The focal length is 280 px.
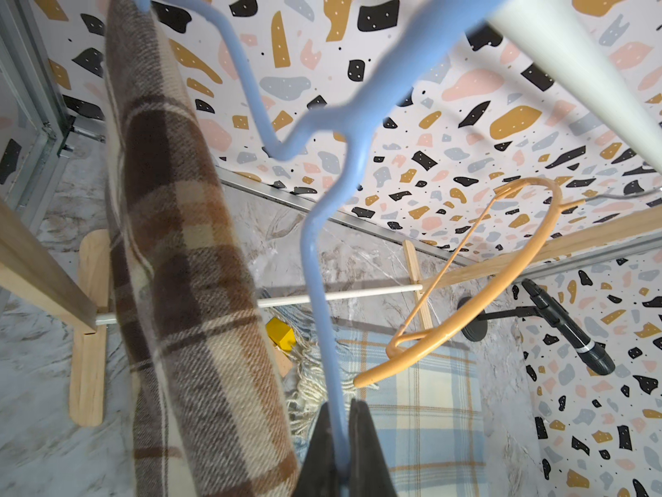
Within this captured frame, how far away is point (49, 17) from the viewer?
32.2 cm

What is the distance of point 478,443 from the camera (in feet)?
1.924

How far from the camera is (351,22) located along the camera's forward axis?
0.988 ft

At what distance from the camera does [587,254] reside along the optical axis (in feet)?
2.483

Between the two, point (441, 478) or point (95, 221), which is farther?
point (441, 478)

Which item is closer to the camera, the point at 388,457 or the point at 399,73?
the point at 399,73

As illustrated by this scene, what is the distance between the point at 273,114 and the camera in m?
0.414

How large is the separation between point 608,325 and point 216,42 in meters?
1.047

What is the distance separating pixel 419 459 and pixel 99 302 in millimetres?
568

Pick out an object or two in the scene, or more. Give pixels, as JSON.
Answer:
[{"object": "thin blue hanger", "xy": [312, 259]}, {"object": "brown plaid scarf", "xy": [177, 258]}, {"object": "curved orange hanger", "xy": [480, 309]}]

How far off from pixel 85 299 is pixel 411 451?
0.545m

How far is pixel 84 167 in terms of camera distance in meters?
0.409

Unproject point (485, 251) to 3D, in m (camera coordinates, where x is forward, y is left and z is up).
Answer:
(0.783, -0.451, -0.010)

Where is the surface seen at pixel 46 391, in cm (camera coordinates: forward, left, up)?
(32.4, 31.6, -14.9)

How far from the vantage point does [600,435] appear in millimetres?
672

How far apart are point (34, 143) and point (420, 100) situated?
0.516 meters

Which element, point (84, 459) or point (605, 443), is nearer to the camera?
point (84, 459)

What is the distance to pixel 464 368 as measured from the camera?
631 mm
